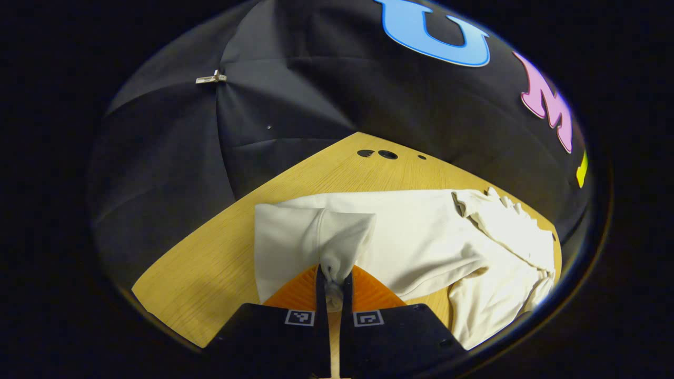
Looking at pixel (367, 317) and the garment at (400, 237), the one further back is the garment at (400, 237).
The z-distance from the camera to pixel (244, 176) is 51.3 cm.
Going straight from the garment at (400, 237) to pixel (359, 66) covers 47.5 cm.
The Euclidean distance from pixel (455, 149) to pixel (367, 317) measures 53.4 cm.
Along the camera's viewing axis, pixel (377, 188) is 28.9 cm out.
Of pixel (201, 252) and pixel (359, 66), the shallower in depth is pixel (201, 252).
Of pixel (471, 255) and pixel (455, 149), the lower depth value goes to pixel (471, 255).
